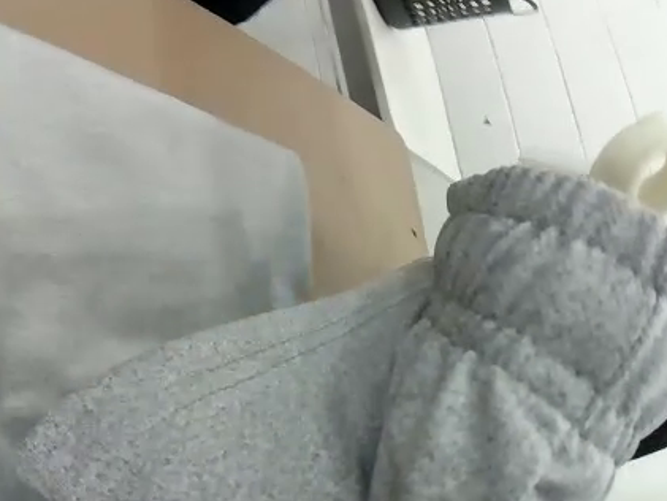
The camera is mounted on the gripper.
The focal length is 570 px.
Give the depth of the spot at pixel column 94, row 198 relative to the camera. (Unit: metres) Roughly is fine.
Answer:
0.21 metres
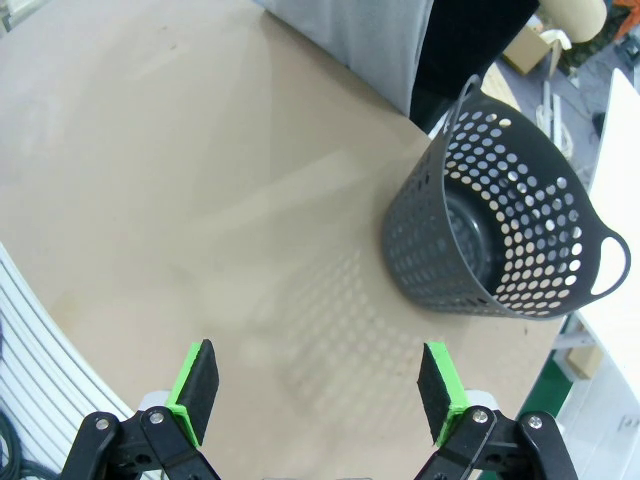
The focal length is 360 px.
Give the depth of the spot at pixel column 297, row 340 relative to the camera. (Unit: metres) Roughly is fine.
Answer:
0.44 metres
